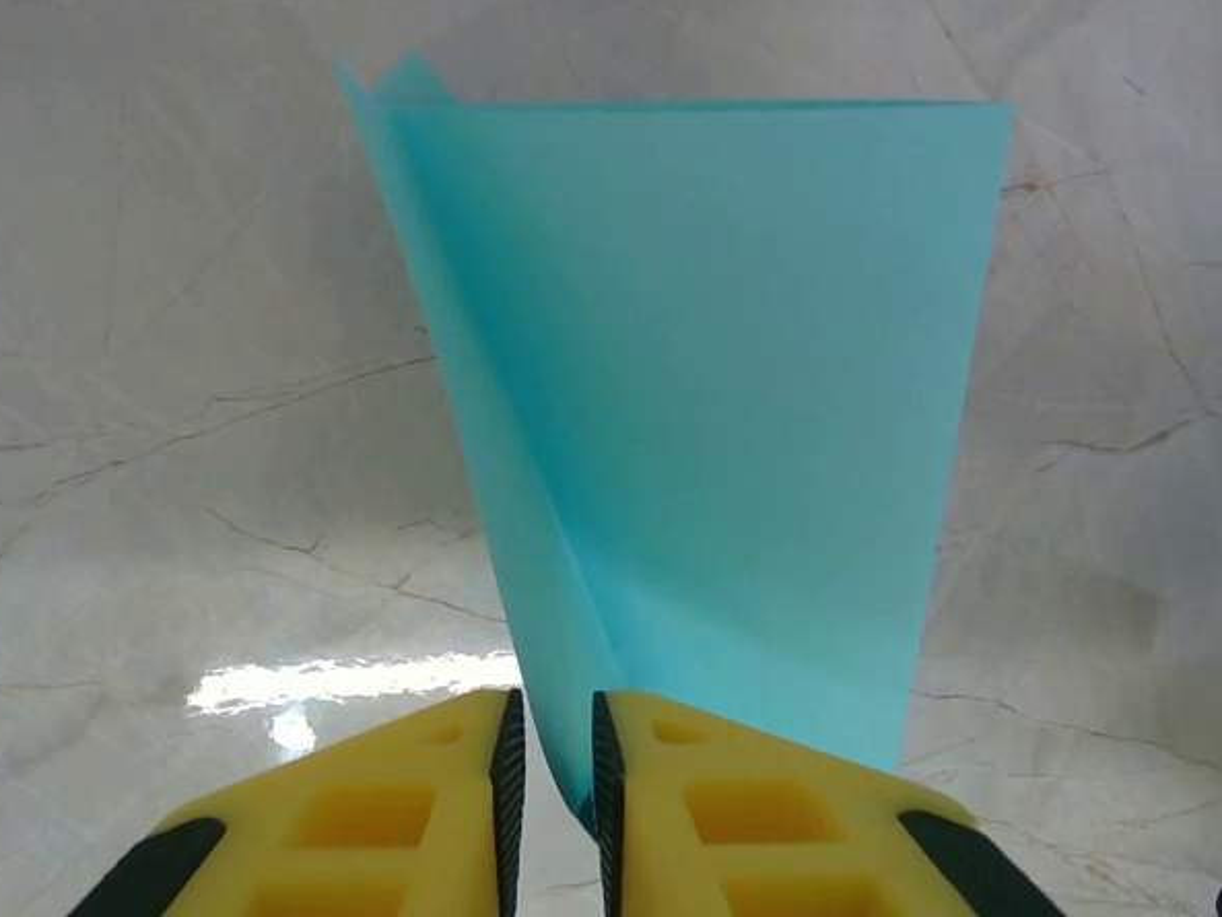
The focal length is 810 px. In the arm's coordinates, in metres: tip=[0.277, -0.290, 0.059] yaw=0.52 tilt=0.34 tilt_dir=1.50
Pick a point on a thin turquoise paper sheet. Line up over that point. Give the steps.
Thin turquoise paper sheet: at (701, 310)
Going straight down, the gripper lands at: (515, 621)
Offset right in the image: about 0.030 m
Offset up in the image: about 0.046 m
Image right, in the arm's axes = (cos(yaw), sin(yaw)) = (cos(0.52), sin(0.52)) = (0.868, 0.497)
Image up, in the arm's axes = (-sin(yaw), cos(yaw)) = (-0.497, 0.868)
Move = offset right * image right + offset up * image up = 0.030 * (0.868, 0.497) + 0.046 * (-0.497, 0.868) = (0.003, 0.055) m
Target = tip + move = (0.277, -0.290) + (0.003, 0.055) = (0.280, -0.235) m
Length of the move = sqrt(0.003^2 + 0.055^2) = 0.055 m
Already lined up (within 0.02 m)? 0.055 >= 0.02, so no
